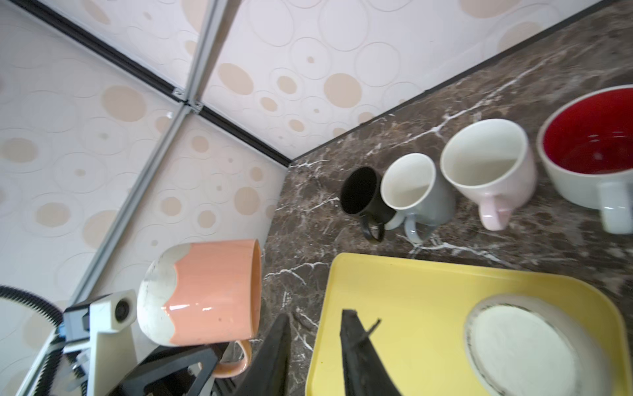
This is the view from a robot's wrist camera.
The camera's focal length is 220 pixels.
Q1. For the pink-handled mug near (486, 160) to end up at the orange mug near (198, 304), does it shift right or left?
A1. left

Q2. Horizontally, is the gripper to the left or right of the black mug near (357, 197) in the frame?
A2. left

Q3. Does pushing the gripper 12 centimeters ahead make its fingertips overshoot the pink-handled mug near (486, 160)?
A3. No.

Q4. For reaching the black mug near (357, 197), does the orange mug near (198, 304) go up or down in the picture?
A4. up

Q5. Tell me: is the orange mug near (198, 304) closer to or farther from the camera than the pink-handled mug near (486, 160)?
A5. closer

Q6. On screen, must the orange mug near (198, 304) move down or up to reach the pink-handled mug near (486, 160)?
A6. up

